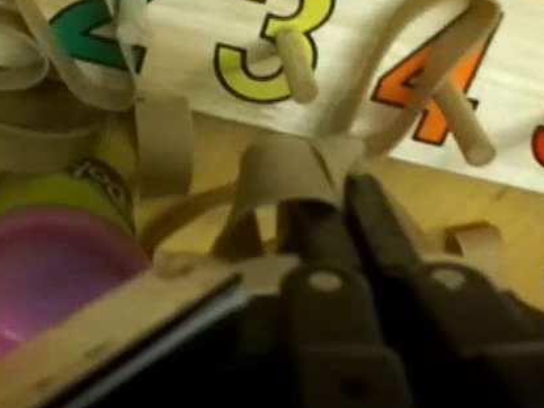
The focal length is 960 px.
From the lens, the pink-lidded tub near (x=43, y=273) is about 23.4 centimetres away.
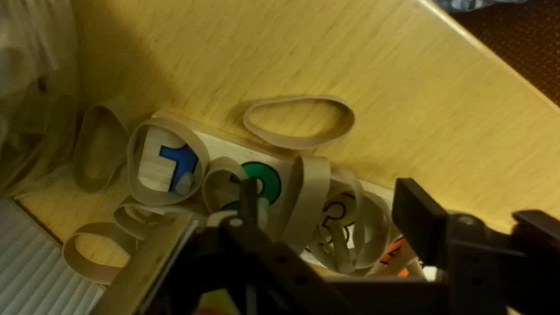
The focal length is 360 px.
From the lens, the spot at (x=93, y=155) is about 19.4 centimetres away.
